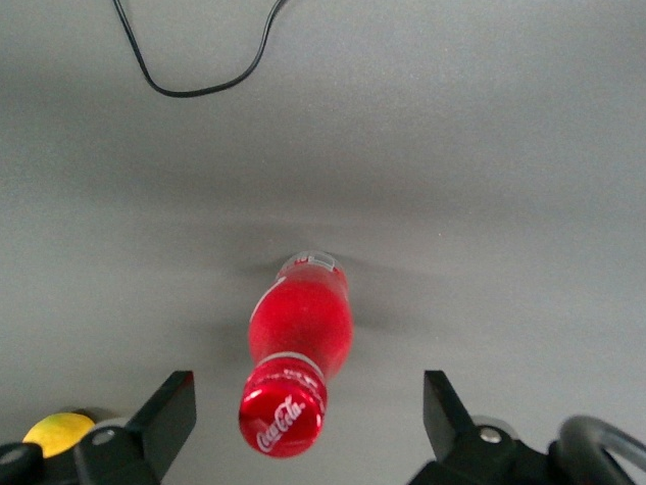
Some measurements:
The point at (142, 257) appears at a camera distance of 29.8 centimeters.
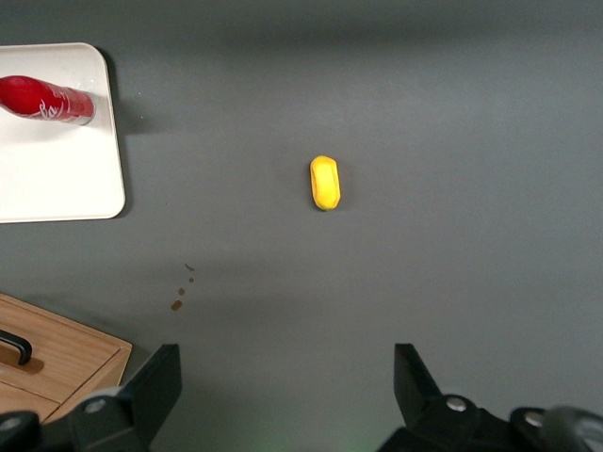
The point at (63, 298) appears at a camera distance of 62.0 centimeters.
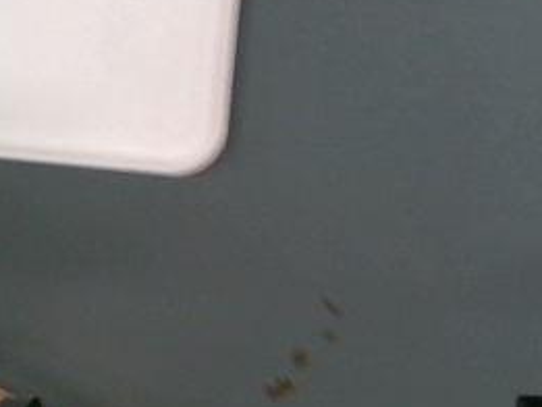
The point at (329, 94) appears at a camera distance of 52.9 centimeters.
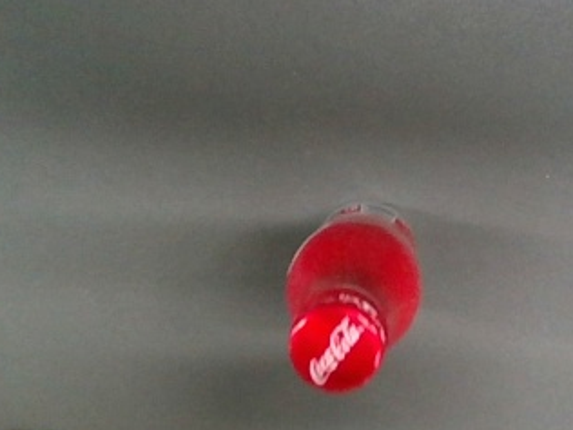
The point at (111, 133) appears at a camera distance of 38.1 centimeters.
